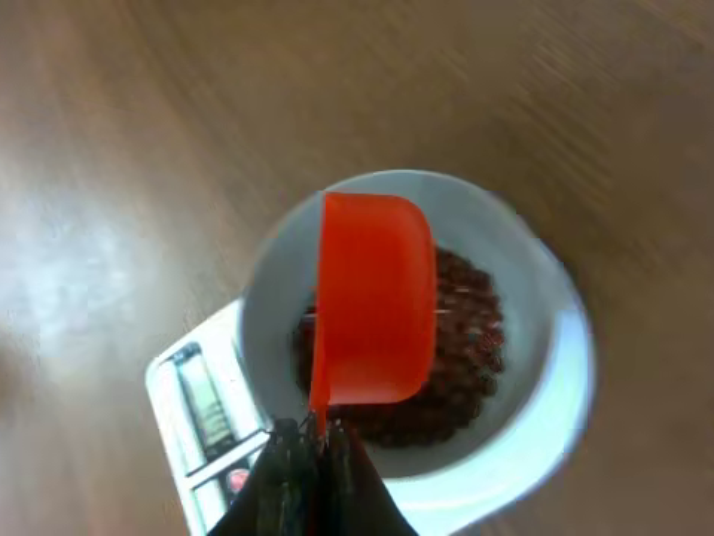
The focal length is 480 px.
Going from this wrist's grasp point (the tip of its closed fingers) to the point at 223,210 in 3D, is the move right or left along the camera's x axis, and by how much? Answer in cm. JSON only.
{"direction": "left", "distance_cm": 8.6}

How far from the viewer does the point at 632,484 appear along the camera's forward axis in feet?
0.709

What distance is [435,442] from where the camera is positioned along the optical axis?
0.189m

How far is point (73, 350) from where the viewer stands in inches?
12.72

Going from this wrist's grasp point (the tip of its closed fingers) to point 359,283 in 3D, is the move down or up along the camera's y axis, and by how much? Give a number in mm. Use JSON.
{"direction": "up", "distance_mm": 31}

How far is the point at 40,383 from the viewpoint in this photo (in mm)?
321

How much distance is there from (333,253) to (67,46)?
507mm

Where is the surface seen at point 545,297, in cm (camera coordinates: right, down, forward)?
(6.5, 1.0, 17.3)

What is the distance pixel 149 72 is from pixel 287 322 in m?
0.316

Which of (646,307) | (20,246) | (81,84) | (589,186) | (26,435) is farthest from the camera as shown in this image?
(81,84)

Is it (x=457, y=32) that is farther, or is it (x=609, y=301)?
(x=457, y=32)

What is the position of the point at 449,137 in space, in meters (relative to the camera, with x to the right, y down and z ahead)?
(0.057, -0.081, 0.303)

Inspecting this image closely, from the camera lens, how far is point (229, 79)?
0.377 meters

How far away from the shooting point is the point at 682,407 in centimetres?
22.3

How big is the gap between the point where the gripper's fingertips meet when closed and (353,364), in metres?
0.018

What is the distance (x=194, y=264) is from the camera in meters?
0.321

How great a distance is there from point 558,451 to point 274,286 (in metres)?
0.138

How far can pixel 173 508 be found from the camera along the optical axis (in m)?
0.264

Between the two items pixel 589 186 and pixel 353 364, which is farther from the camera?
pixel 589 186

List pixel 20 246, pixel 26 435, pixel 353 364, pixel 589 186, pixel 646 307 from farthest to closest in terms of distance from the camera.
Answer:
pixel 20 246 → pixel 26 435 → pixel 589 186 → pixel 646 307 → pixel 353 364

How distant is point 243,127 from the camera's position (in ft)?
1.162

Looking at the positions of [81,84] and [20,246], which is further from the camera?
[81,84]

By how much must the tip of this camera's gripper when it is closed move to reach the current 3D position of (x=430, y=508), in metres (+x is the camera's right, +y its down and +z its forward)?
(0.037, 0.065, 0.107)

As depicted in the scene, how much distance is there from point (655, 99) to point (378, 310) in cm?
25.8

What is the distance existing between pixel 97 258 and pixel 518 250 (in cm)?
30.2

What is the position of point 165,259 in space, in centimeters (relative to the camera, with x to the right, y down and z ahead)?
(-13.4, -0.6, 33.0)

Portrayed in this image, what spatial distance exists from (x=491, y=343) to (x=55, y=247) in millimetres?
338
